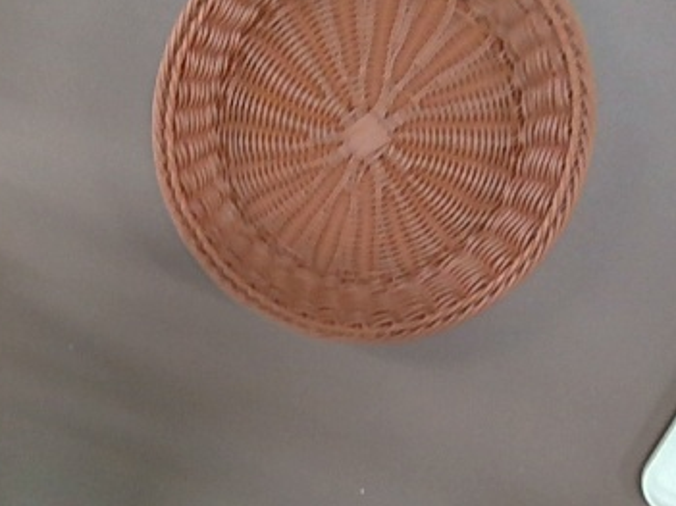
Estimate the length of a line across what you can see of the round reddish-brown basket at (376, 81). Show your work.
True span ≈ 29.0 cm
Edges: (155, 116), (592, 116)
Span in the image = 592 - 155 = 437 px
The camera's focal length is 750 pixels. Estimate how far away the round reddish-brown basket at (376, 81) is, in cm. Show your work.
Depth = focal length · true span / span in the image = 750 · 29.0 / 437 = 49.8 cm
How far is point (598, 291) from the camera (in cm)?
57.0
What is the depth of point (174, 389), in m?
0.634
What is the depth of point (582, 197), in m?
0.550
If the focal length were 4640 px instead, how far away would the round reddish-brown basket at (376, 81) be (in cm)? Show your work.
Depth = focal length · true span / span in the image = 4640 · 29.0 / 437 = 307.9 cm
